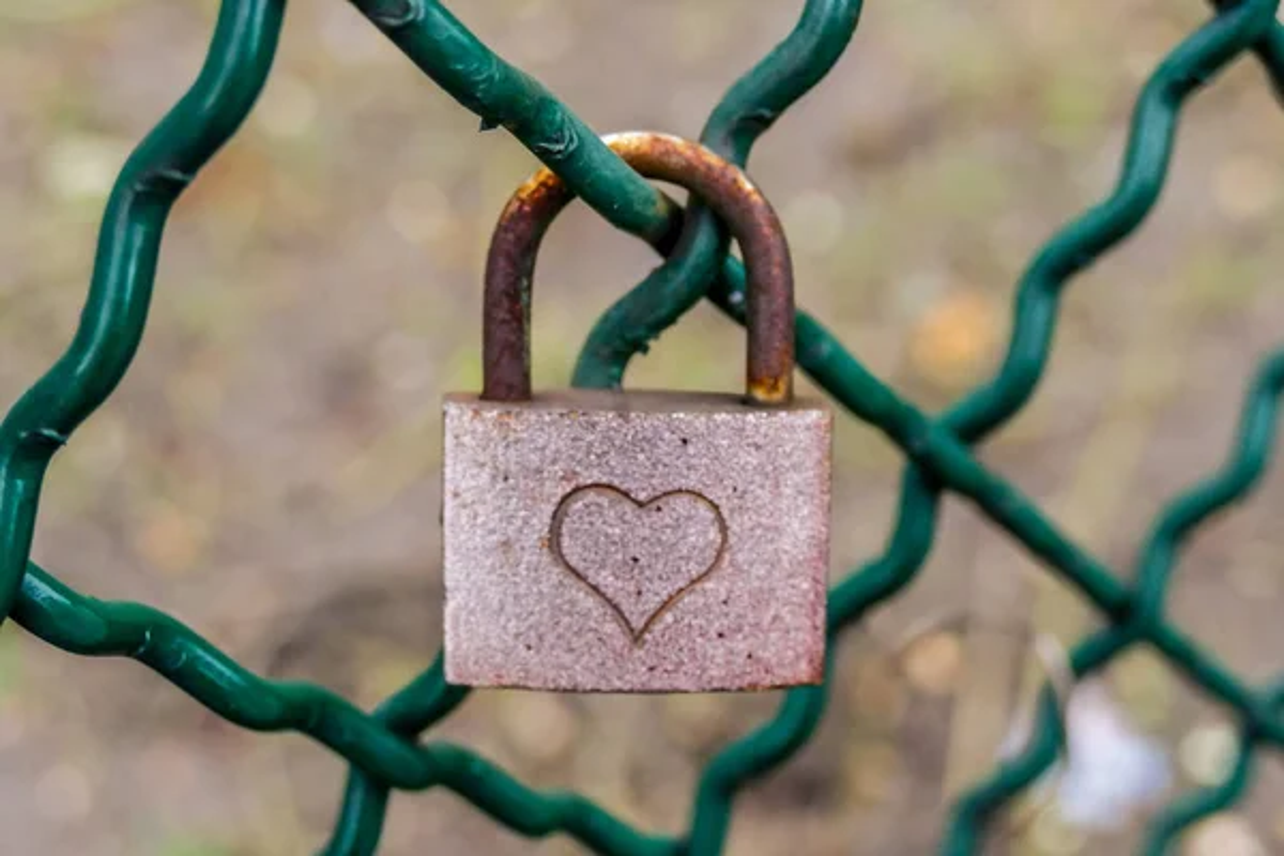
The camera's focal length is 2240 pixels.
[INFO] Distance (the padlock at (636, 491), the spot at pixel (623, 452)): 0.4 cm.
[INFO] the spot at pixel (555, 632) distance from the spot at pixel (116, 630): 4.4 cm.
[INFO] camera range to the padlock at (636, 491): 23.0 cm.
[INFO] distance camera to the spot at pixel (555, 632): 23.2 cm.
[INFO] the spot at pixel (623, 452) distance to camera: 22.9 cm.
